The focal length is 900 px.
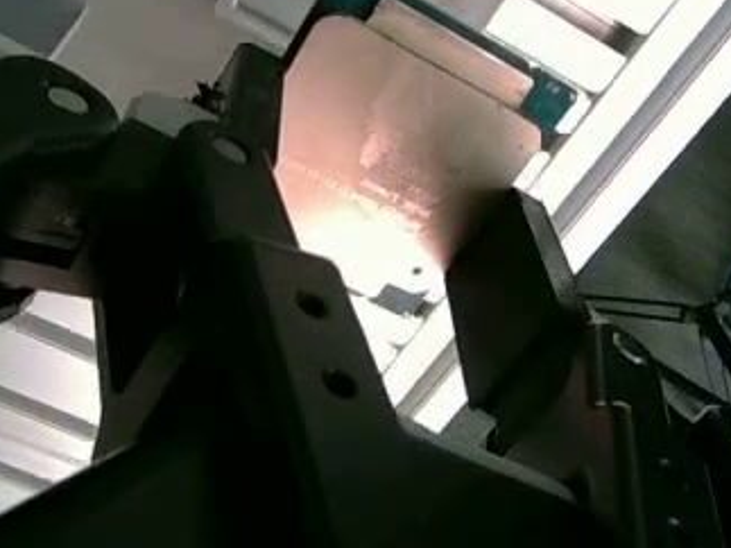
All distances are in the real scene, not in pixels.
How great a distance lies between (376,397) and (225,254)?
0.070ft

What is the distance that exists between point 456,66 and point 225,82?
0.119 ft

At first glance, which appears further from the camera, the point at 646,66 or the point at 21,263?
the point at 646,66

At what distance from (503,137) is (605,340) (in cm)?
4.2

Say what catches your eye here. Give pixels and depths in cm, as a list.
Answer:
- cpu [417,123]: 14.3 cm

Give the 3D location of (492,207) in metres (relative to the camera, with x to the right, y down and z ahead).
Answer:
(0.021, -0.011, 0.151)

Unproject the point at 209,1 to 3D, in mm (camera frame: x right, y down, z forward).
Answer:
(-47, -82, 264)

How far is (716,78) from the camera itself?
0.955 feet

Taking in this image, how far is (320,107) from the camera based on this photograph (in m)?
0.139

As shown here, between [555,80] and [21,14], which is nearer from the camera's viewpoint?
[555,80]

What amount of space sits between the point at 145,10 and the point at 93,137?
0.587 ft

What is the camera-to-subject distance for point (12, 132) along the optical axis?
94 millimetres

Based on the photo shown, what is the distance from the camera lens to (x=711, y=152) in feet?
4.105

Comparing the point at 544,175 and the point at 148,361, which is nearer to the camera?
the point at 148,361

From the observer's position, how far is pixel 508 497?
8.7 centimetres

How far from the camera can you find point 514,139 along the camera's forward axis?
146 mm

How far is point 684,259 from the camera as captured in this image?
53.30 inches

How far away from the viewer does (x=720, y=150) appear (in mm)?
1249
